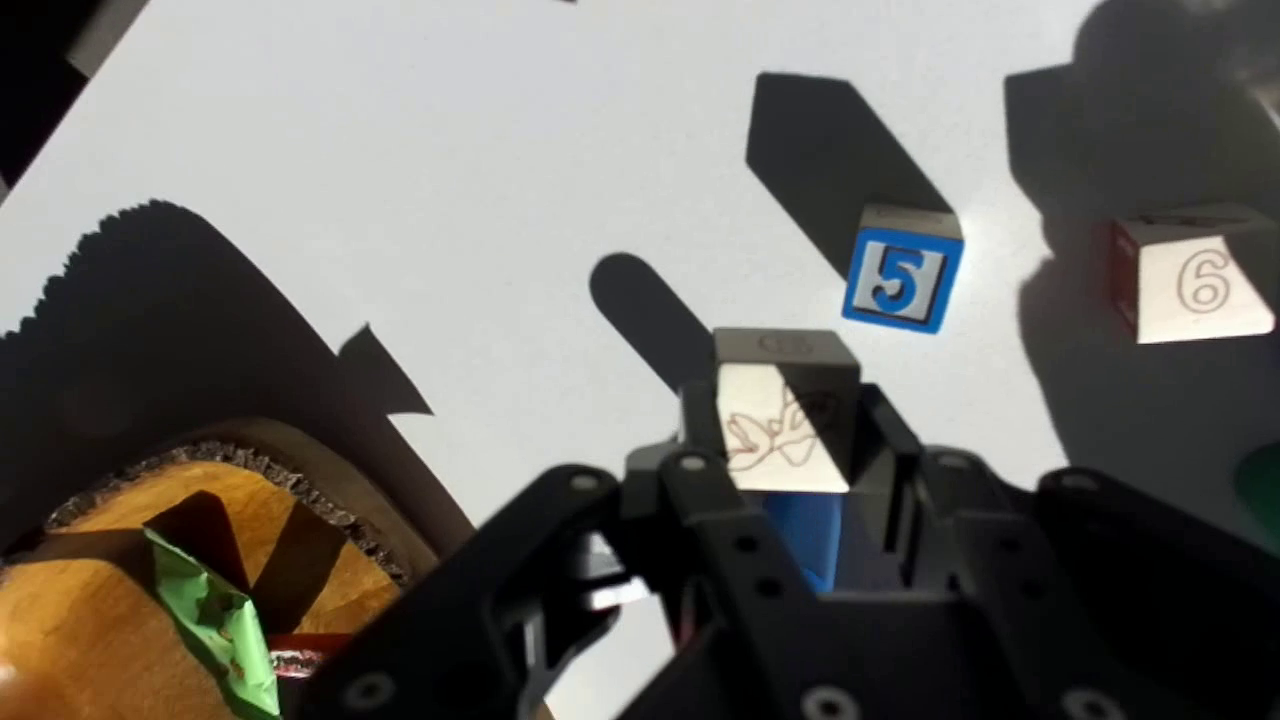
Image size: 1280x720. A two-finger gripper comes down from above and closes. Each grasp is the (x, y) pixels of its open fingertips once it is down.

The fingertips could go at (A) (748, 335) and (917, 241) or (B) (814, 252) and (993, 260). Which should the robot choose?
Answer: B

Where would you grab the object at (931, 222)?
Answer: [[818, 246], [987, 269]]

